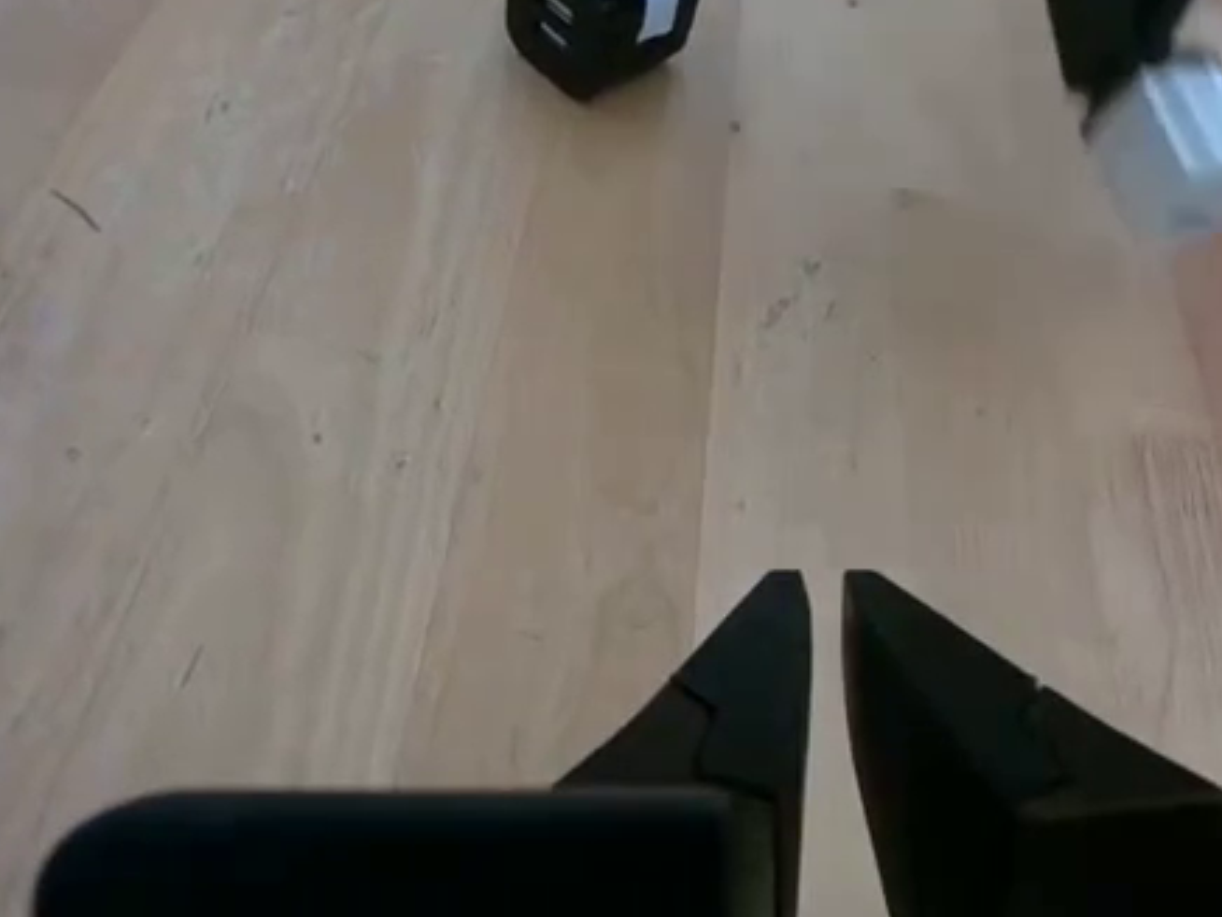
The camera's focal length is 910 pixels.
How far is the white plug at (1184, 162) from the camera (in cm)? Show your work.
True span ≈ 4.3 cm
Edges: (1139, 72), (1219, 232)
Span in the image = √((1219 − 1139)² + (232 − 72)²) = 179 px
Depth = focal length × true span / span in the image = 910 × 4.3 / 179 = 21.9 cm
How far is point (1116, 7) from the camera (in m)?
0.220
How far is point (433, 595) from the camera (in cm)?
16.0
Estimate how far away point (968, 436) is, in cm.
21.7
